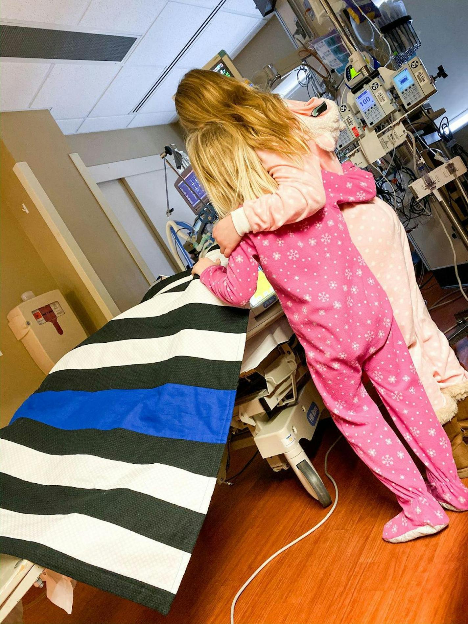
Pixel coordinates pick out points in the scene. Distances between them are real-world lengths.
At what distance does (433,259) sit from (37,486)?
3.09 metres

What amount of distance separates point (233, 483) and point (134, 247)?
242cm

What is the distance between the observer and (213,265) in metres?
1.54

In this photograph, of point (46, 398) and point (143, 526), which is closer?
point (143, 526)

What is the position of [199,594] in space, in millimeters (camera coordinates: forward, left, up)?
(1582, 116, -946)

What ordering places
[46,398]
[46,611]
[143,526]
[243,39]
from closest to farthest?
[143,526]
[46,398]
[46,611]
[243,39]

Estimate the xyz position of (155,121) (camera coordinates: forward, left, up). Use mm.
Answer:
(5887, 975, 2370)

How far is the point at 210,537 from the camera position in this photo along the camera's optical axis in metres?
1.88

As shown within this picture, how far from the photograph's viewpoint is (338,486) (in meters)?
1.72

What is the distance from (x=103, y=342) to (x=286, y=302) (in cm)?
73

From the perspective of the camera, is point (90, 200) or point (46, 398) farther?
point (90, 200)

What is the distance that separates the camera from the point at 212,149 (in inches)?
49.9

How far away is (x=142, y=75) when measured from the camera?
14.6 ft

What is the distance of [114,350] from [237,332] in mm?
488

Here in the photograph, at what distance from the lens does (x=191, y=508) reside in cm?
111

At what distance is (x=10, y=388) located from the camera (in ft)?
9.98

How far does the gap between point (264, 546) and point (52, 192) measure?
2817 millimetres

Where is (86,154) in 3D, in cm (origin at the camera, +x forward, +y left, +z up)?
(492, 153, 163)

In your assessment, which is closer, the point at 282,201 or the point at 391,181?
the point at 282,201

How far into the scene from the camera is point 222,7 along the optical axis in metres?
4.26

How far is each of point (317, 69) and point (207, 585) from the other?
10.8 feet

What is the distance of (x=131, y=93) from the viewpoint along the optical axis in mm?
4680

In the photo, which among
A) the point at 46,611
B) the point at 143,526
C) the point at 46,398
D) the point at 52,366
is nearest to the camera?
the point at 143,526
